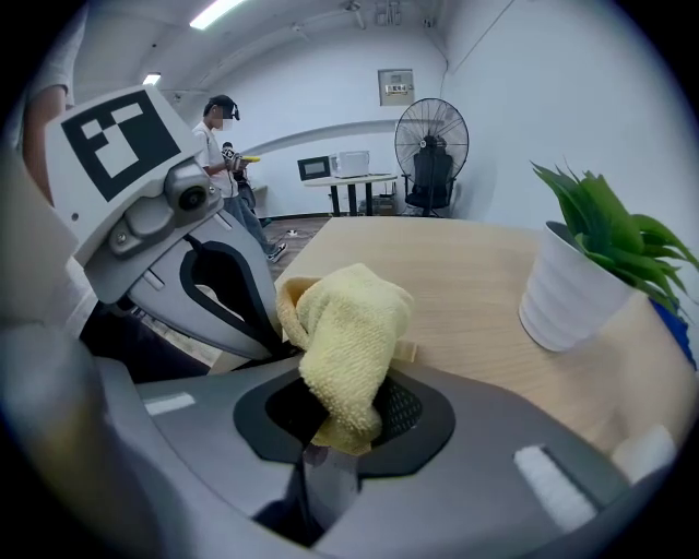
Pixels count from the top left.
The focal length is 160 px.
### Is the camera closer to the spot at pixel (312, 246) than to the spot at pixel (300, 235)? Return JSON.
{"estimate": true}

### distance camera the spot at pixel (443, 209)
Use m. A rough figure will do. Return JSON.
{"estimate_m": 2.0}

### What's nearer the camera in this picture, the spot at pixel (310, 316) or the spot at pixel (301, 134)? Return JSON.
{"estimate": "spot at pixel (310, 316)"}

### I want to know how far the spot at pixel (322, 140) is from the camera. Use m. A rough figure will do. Return JSON.
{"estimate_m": 2.1}

